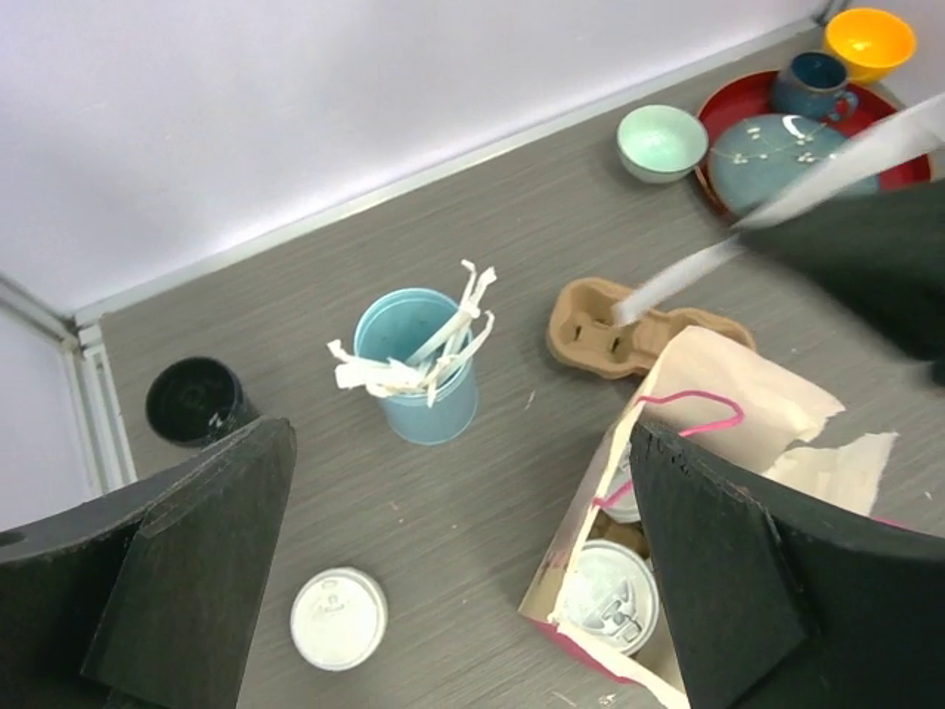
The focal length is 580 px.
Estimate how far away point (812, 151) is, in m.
0.75
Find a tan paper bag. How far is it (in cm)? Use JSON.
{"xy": [789, 409], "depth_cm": 39.5}
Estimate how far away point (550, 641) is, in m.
0.55
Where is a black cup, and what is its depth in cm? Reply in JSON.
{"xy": [198, 402], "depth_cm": 61.3}
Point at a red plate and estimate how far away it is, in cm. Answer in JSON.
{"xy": [736, 102], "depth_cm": 80.2}
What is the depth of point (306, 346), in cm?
68.4
